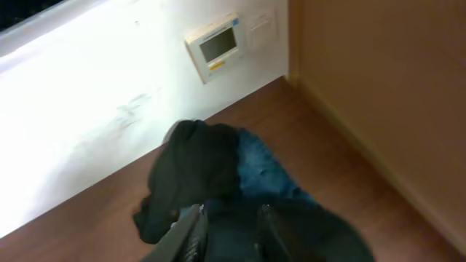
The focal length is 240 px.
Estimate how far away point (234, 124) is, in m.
0.658
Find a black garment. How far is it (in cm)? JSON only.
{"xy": [193, 177], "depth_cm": 49.6}
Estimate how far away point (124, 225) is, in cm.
57.7
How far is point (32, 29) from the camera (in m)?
0.357
